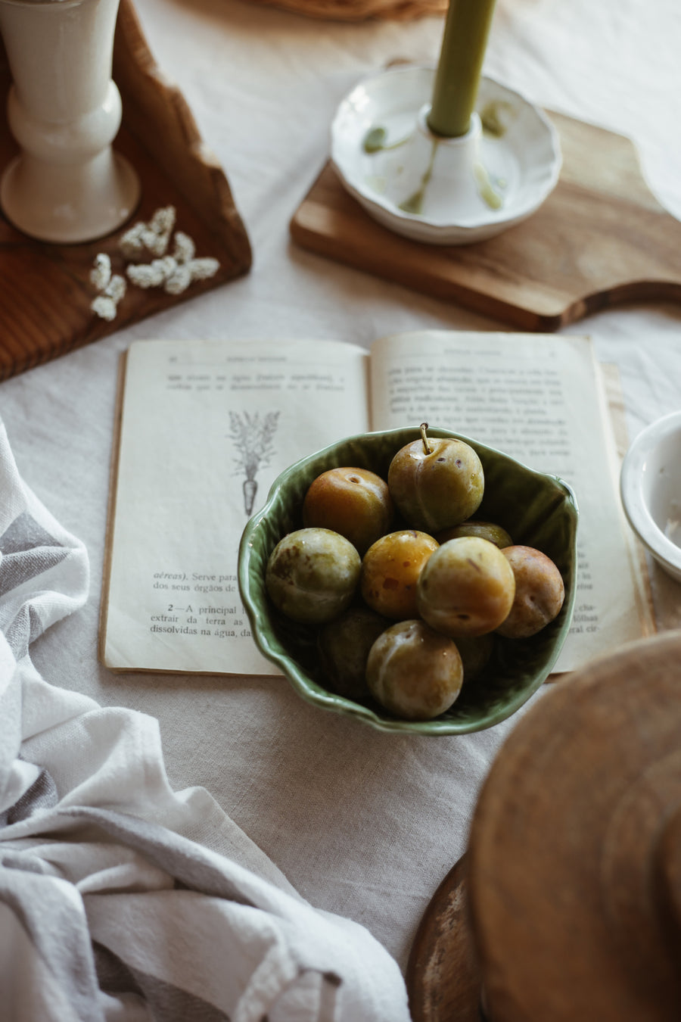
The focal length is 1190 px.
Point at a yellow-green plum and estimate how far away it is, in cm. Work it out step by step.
Position in the image: (436, 482)
Opposite edges: (393, 501), (481, 462)
Span in pixels = sqrt((481 - 393)^2 + (501 - 462)^2) = 96 px
Actual span ≈ 4.0 cm
Depth = focal length * actual span / span in pixels = 1190 * 4.0 / 96 = 49.6 cm
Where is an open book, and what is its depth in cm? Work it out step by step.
Position in the image: (304, 409)
Opposite edges: (113, 503), (611, 429)
Span in pixels = sqrt((611 - 113)^2 + (503 - 429)^2) = 503 px
Actual span ≈ 25.5 cm
Depth = focal length * actual span / span in pixels = 1190 * 25.5 / 503 = 60.3 cm
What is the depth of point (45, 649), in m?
0.53
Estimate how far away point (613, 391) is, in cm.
63.5
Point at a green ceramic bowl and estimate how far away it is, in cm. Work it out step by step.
Position in the image: (502, 505)
Opposite edges: (239, 575), (573, 584)
Span in pixels = sqrt((573 - 239)^2 + (584 - 575)^2) = 334 px
Actual span ≈ 13.9 cm
Depth = focal length * actual span / span in pixels = 1190 * 13.9 / 334 = 49.5 cm
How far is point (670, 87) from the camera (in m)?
0.79
